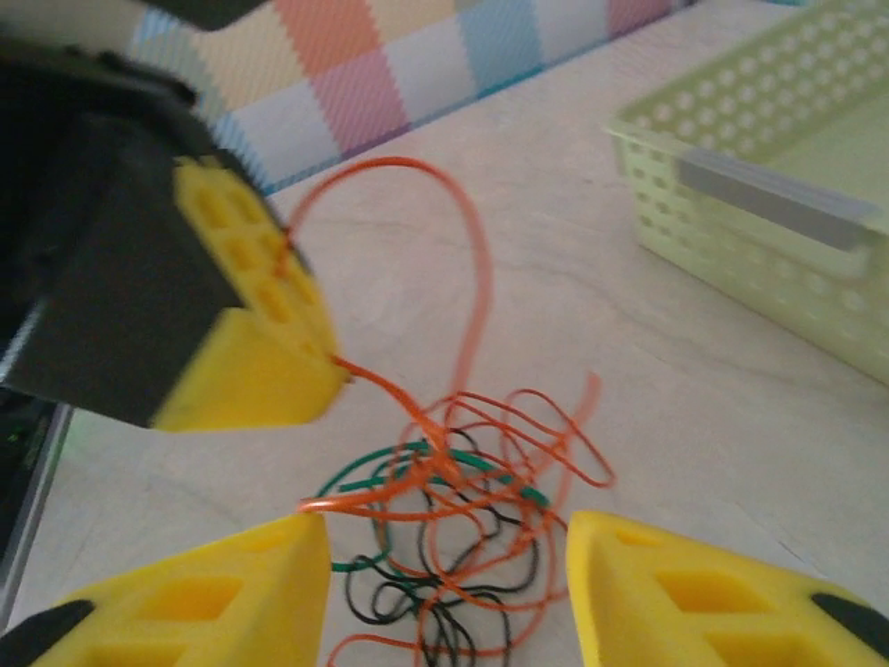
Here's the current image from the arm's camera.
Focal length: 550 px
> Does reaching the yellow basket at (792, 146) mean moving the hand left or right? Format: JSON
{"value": "right"}
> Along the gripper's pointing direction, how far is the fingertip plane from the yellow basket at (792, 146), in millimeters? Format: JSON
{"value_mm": 298}
